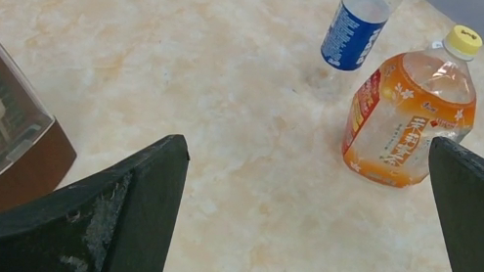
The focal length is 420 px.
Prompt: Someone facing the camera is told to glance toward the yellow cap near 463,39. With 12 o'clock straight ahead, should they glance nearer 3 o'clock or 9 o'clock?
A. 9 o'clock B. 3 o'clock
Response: A

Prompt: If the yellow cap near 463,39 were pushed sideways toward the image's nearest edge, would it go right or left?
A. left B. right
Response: B

